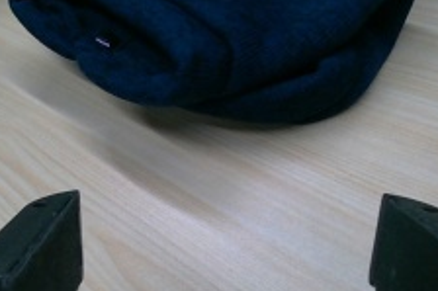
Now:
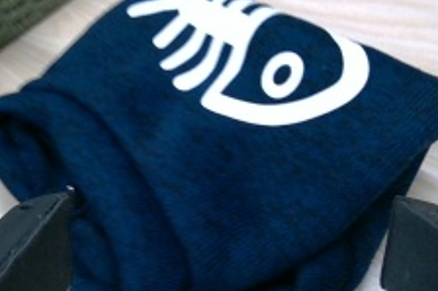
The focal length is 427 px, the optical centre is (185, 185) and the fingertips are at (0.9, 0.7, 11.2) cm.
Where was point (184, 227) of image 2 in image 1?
[223, 19]
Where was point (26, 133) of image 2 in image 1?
out of view
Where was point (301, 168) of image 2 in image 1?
out of view
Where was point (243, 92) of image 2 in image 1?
out of view
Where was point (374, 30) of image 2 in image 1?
out of view
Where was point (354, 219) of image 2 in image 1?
[365, 19]
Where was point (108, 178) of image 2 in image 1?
out of view
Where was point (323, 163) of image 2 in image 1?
out of view
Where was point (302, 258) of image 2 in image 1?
[323, 49]
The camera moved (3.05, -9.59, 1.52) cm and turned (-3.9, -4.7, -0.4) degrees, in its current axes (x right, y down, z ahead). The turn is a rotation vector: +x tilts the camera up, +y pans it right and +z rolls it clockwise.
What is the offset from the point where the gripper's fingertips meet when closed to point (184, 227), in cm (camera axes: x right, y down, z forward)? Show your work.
Same point in image 1: (223, 19)
Lens distortion: small
Corrected for the turn = (223, 19) rotated by (3.9, 4.7, 0.4) degrees = (262, -17)
Shift in y = -17 - 227 = -244 px
Pixels from centre = -17 - 185 = -202 px
Depth = (focal length * move down - pixels from centre * move ahead) / shift = (427 * (-9.59) - (-202) * 1.52) / (-244) = (-4094.93 - (-307.04)) / (-244) = -3787.89 / (-244) = 15.5 cm
Right of the camera = (x - centre x) * depth / focal length = (184 - 185) * 15.5 / 427 = 0.0 cm
Down from the camera = (y - centre y) * depth / focal length = (227 - 185) * 15.5 / 427 = 1.5 cm
From the fingertips = (right, down, depth) - fingertips = (0.0, 1.5, 15.5) - (0.9, 0.7, 11.2) = (-0.9, 0.8, 4.3) cm
Between the fingers? no
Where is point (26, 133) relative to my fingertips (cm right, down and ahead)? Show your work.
Same point in image 1: out of view, so can't triangulate
Depth by eye ~ 22.0 cm
Right of the camera = (x - centre x) * depth / focal length = (26 - 185) * 22.0 / 427 = -8.2 cm
Down from the camera = (y - centre y) * depth / focal length = (133 - 185) * 22.0 / 427 = -2.7 cm
From the fingertips = (right, down, depth) - fingertips = (-8.2, -2.7, 22.0) - (0.9, 0.7, 11.2) = (-9.1, -3.4, 10.8) cm
Between the fingers? no
